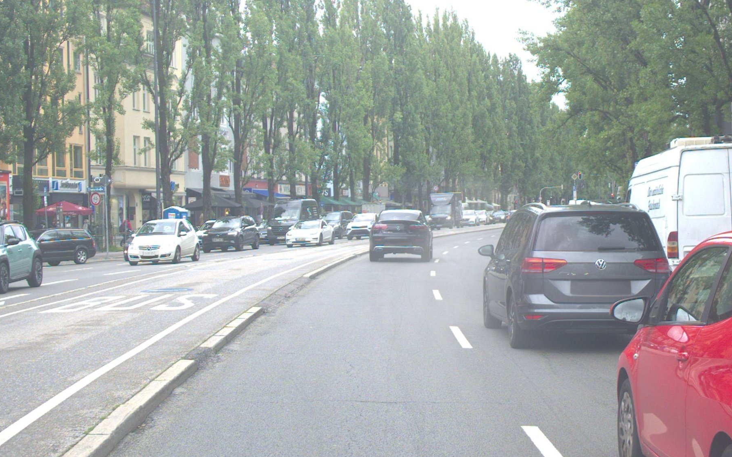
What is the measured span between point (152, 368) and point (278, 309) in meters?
8.75

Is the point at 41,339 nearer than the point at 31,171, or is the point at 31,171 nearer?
the point at 41,339

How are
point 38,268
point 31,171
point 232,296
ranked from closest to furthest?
point 232,296
point 38,268
point 31,171

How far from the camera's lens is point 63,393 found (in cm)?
1073

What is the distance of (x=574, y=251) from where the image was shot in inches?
579

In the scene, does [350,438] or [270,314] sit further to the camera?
[270,314]

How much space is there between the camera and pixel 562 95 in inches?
2451

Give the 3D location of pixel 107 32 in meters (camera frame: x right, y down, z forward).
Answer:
(-13.43, -10.13, 72.14)

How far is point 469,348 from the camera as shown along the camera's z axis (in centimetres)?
1564

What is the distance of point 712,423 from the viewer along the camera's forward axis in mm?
6035

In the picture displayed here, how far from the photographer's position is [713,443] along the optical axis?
5.97 m

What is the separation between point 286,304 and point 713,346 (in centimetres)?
1641

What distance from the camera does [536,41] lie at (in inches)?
2455

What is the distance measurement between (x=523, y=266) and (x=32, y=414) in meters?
7.20

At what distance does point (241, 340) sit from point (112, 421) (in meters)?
7.01

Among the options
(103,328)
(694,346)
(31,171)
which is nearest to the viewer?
(694,346)

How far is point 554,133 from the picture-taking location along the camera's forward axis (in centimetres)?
6600

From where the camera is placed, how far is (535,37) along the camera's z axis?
6229cm

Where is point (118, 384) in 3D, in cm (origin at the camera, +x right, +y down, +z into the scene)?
(-198, 125, 1115)

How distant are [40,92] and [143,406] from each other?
56626mm

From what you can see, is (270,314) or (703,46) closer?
(270,314)

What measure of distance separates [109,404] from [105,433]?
134cm

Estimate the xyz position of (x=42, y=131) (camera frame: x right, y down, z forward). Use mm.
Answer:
(-14981, -4459, 64476)
